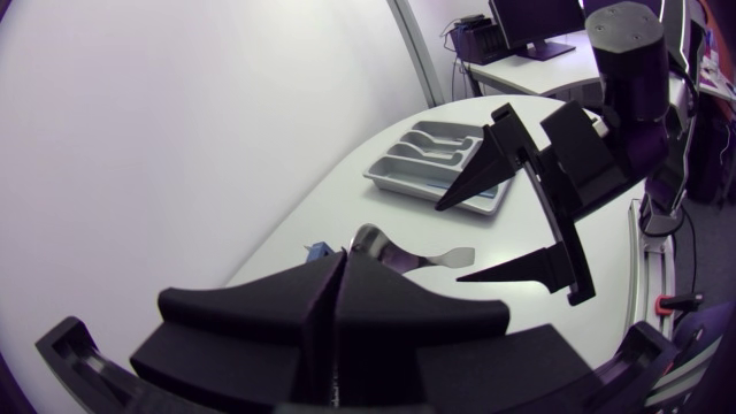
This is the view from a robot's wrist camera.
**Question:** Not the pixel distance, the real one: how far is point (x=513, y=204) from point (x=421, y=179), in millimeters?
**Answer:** 248 mm

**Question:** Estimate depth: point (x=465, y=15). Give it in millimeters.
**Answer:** 1590 mm

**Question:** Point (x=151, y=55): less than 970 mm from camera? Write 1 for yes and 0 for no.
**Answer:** 1

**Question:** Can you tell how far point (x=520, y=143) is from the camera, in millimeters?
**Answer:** 158 mm

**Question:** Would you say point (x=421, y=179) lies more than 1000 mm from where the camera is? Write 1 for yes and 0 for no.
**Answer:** 0

